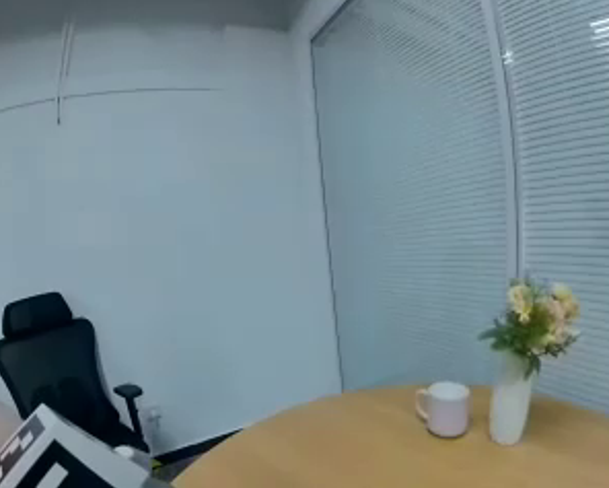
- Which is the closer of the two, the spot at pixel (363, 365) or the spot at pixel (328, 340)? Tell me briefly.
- Looks like the spot at pixel (363, 365).
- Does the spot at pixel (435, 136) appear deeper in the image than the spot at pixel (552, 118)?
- Yes
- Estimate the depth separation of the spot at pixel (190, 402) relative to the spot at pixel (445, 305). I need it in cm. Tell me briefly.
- 52.2 centimetres more distance.
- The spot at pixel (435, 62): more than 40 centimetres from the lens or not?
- Yes
